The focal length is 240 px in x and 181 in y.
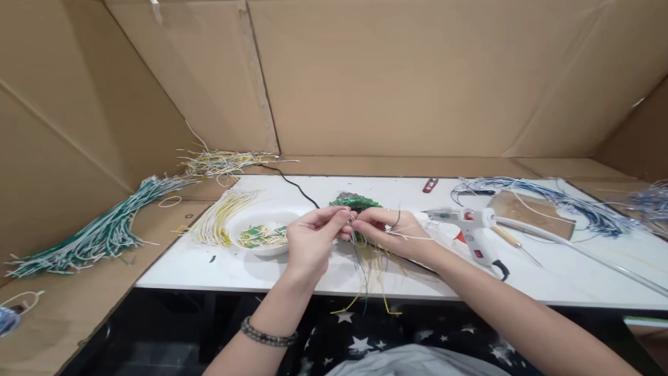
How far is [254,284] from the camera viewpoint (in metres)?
0.316

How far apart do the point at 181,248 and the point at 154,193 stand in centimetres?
24.9

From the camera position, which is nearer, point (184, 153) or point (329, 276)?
point (329, 276)

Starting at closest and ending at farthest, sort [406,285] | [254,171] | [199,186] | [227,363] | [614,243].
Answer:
[227,363] < [406,285] < [614,243] < [199,186] < [254,171]

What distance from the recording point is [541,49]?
1.872 ft

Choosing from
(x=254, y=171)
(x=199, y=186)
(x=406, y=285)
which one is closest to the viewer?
(x=406, y=285)

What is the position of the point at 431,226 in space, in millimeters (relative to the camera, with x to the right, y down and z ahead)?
(180, 94, 430)

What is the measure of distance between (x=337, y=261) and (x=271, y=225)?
140 millimetres

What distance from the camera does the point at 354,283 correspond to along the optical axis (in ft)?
1.018

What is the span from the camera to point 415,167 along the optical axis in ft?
2.305

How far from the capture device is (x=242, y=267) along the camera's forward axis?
13.52 inches

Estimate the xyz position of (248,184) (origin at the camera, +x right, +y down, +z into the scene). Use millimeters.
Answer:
(-214, -9, 605)

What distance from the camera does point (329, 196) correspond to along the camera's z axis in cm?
53.5

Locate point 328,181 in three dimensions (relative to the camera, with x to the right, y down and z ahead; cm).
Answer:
(-1.4, -2.1, 62.2)

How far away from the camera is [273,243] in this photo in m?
0.356

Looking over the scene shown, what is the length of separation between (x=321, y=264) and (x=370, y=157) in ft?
1.912

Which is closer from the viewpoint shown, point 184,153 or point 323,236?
point 323,236

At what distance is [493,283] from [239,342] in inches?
11.82

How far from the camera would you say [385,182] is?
24.04 inches

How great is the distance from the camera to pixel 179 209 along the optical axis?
0.487 metres

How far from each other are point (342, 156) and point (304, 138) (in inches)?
5.34

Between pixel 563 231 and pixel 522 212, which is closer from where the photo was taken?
pixel 563 231

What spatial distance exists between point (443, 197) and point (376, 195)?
0.147m
